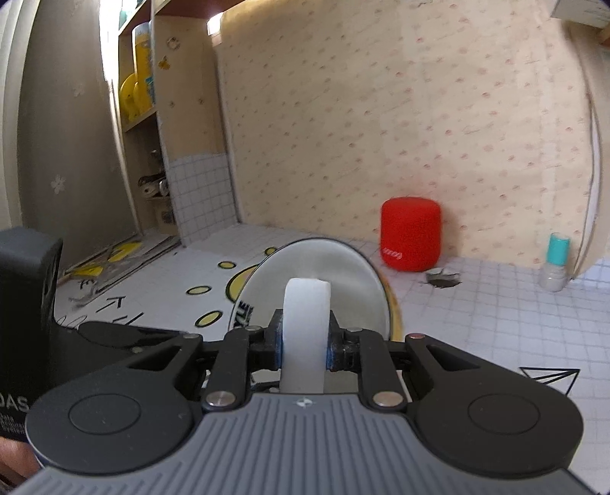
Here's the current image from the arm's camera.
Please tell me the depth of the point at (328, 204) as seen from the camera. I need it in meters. 0.429
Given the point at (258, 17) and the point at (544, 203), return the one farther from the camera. point at (258, 17)
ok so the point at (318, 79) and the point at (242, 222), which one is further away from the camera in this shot point at (242, 222)
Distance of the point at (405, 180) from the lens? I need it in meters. 0.343
